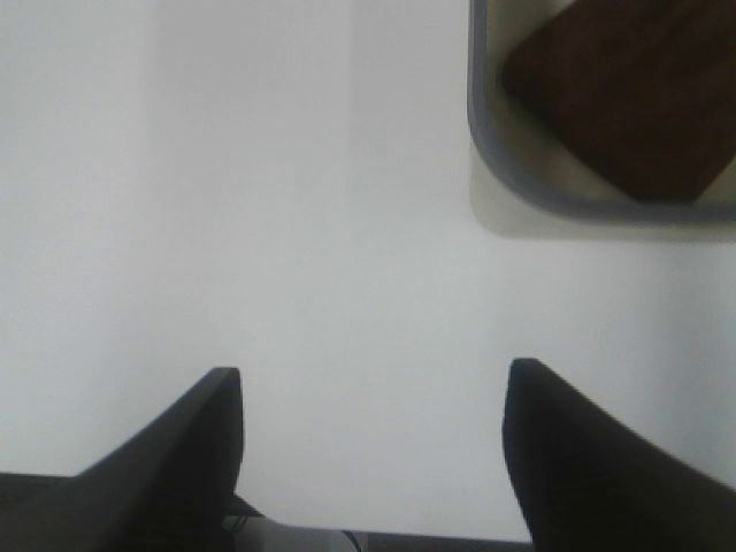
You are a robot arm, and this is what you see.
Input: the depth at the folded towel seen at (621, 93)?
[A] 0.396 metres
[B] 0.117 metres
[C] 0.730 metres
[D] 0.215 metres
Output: [A] 0.396 metres
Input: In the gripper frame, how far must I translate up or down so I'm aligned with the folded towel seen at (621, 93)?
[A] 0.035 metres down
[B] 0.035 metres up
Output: [B] 0.035 metres up
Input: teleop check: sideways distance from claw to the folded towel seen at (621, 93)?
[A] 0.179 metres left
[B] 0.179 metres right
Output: [B] 0.179 metres right
